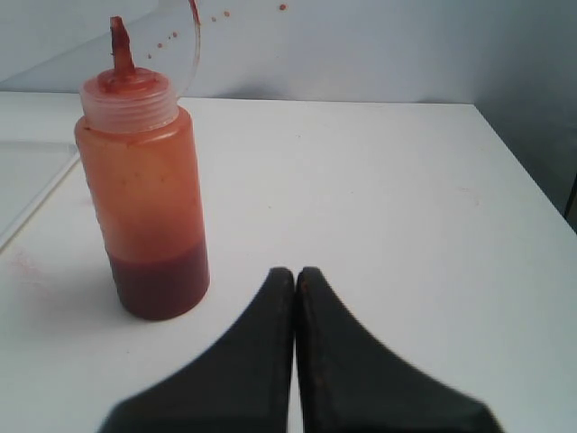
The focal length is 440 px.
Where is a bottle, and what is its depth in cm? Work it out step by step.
Location: (146, 189)
Edges: (88, 182), (195, 153)
Span in pixels = sqrt((195 - 88)^2 + (182 - 153)^2) = 111 px
Real span ≈ 6.7 cm
Depth = focal length * real span / span in pixels = 440 * 6.7 / 111 = 26.6 cm
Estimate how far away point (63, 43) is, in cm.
66.8
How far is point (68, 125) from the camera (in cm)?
61.4
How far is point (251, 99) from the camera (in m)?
0.713
